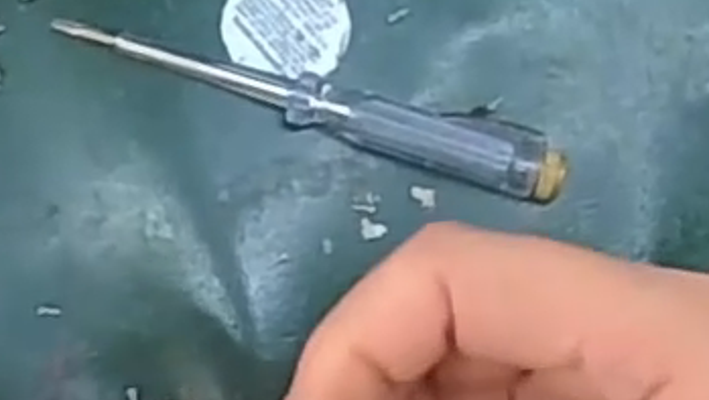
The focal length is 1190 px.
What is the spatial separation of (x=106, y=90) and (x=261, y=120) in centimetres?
4.2

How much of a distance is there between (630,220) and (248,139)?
10.6 cm

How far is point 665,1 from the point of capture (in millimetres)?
328

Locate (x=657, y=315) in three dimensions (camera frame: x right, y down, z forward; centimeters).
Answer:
(4.5, 1.7, 17.8)

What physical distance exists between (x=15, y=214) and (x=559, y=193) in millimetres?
148

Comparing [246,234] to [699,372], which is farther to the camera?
[246,234]

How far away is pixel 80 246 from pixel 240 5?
0.257 feet

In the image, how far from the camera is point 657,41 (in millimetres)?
328

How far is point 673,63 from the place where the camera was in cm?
32.7

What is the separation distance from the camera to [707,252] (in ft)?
1.067

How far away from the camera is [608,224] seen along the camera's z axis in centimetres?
32.4

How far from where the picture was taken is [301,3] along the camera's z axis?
32.6cm

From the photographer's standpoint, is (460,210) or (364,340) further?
(460,210)

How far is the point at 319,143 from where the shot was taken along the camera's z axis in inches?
12.67

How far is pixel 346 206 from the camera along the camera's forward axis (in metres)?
0.323

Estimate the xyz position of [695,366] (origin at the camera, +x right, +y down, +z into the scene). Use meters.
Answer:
(0.050, 0.024, 0.175)

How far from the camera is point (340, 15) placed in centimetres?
32.6

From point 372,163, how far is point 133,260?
69 mm

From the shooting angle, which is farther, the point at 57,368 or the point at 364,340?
the point at 57,368

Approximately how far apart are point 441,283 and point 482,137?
13.5 centimetres

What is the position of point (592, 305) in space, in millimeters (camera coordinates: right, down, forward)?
(36, 16, 182)
